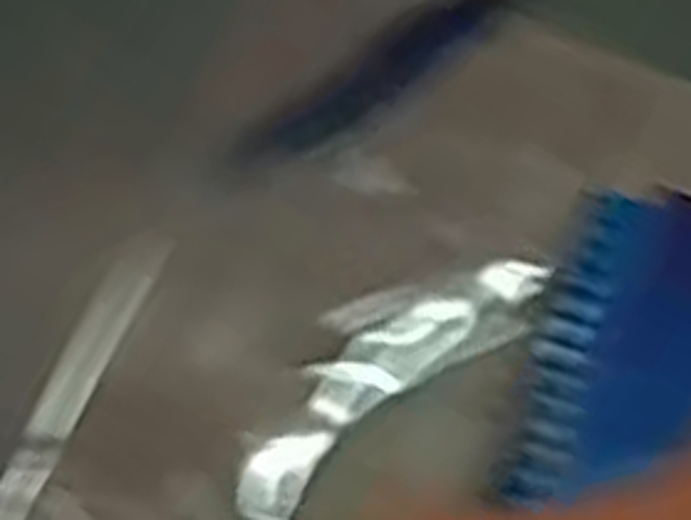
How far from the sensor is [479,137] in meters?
0.489

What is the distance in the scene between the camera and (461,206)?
49.1 centimetres

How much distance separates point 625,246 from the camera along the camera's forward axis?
16.14 inches

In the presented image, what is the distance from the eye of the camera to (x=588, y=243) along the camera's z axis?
1.359ft

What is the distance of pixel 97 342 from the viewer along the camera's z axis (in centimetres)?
46.7

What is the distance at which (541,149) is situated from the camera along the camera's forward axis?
19.19 inches

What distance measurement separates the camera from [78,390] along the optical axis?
466 millimetres

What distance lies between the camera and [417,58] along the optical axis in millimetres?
489

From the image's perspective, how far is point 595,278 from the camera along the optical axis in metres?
0.413
